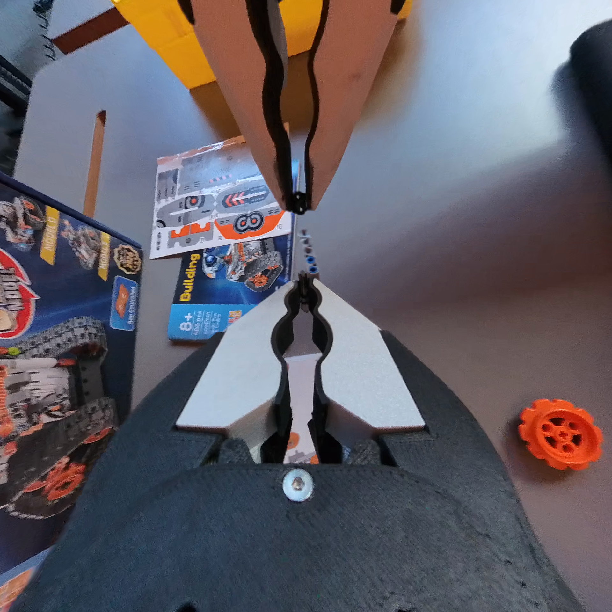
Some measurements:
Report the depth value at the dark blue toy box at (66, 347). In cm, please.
Approximately 20.3 centimeters.
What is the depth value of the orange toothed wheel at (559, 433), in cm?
Somewhere near 15.8 centimeters.
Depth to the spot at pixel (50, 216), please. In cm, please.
20.5 centimeters or so.
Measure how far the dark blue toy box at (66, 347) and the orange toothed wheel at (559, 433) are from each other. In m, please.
Somewhere around 0.351 meters.
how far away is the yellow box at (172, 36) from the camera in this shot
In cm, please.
It's about 26.7 centimeters away.
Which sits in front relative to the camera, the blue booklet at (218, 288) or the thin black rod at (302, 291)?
Going with the thin black rod.
